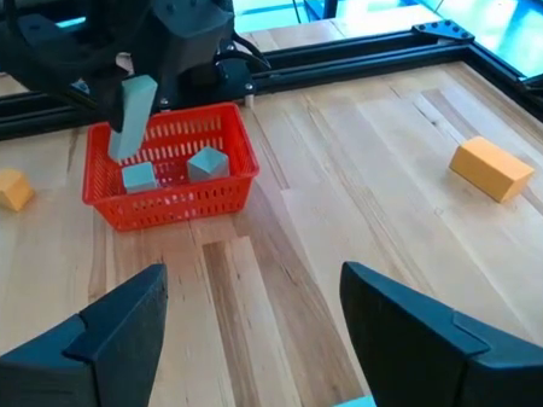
**If I'm looking through this camera, how far away is the orange block at (485, 164)?**
Measured from the camera, the orange block at (485, 164) is 37.5 centimetres away.

**open gripper how much for the orange block at (485, 164)?**
In reality, the orange block at (485, 164) is 4.2 centimetres wide.

